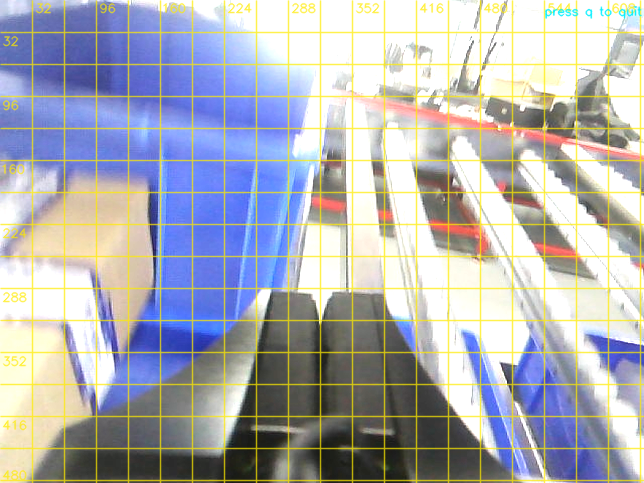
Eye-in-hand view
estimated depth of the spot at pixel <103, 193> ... 33.0 cm
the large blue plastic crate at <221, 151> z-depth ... 31.8 cm
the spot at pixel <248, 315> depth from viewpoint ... 10.8 cm
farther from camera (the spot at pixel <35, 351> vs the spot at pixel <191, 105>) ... The spot at pixel <191, 105>
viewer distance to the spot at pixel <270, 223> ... 34.6 cm
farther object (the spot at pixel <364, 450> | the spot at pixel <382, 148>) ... The spot at pixel <382, 148>
